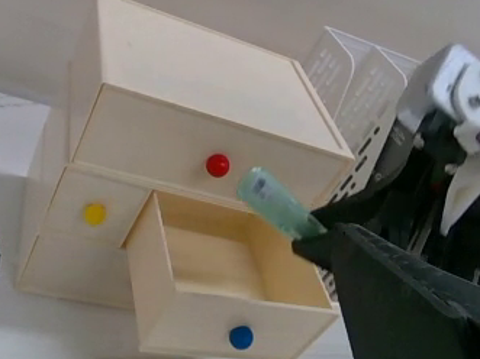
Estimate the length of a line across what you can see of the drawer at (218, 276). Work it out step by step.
Physical span ≈ 16.5 cm
Opposite edges: (129, 270), (321, 283)
Span in the image = √((321 − 129)² + (283 − 270)²) = 192 px
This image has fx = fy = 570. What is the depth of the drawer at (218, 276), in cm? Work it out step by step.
Depth = focal length × physical span ÷ span in the image = 570 × 16.5 ÷ 192 = 49.0 cm
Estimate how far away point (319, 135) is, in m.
0.488
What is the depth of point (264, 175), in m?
0.378
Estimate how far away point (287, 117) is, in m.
0.486
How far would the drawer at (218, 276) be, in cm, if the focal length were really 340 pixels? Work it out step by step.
Depth = focal length × physical span ÷ span in the image = 340 × 16.5 ÷ 192 = 29.2 cm
